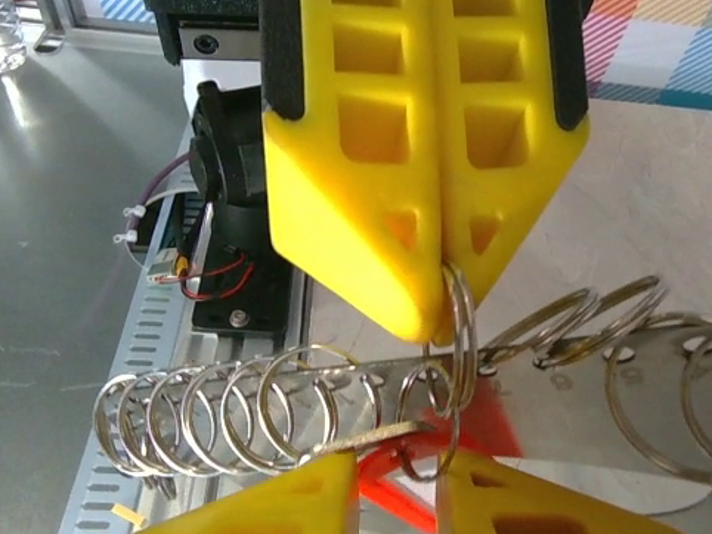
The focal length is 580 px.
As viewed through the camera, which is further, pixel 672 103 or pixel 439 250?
pixel 672 103

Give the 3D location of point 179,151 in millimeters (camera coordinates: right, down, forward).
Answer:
(-165, -109, 555)

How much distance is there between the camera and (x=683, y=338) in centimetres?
8.6

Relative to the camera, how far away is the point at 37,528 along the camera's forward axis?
0.349 meters

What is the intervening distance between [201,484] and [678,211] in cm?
50.6

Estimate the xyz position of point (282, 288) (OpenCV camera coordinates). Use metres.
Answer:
(-0.056, 0.017, 0.456)

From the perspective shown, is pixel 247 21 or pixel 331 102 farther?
pixel 247 21

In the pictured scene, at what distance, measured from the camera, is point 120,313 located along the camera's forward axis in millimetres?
443

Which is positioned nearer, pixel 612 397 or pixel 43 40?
pixel 612 397

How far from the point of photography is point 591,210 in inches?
21.96

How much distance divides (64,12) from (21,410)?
470 millimetres

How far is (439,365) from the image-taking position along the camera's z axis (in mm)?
92

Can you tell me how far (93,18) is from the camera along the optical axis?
67.2 centimetres

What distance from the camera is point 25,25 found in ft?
2.160

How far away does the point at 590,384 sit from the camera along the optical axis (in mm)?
92

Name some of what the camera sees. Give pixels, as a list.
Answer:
- keyring (352, 373)
- key (392, 500)

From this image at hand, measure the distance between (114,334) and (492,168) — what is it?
39.7 centimetres
